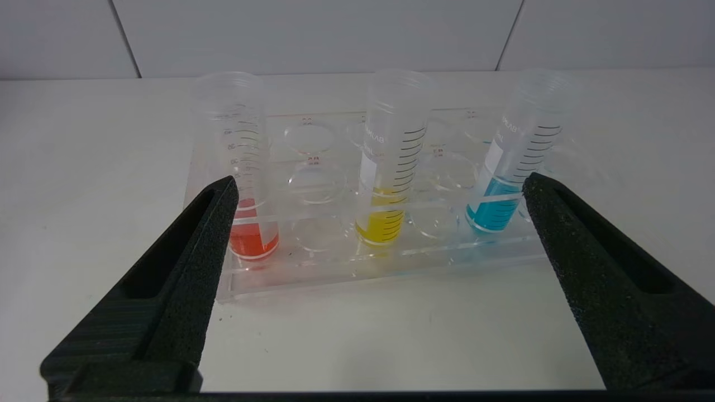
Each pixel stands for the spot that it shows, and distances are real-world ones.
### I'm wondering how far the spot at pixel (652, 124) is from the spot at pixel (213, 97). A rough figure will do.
47 cm

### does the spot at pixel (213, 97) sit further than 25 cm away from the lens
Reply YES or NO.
YES

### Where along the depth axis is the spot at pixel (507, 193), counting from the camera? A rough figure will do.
22 cm

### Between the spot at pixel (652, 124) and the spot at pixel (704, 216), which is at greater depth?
the spot at pixel (652, 124)

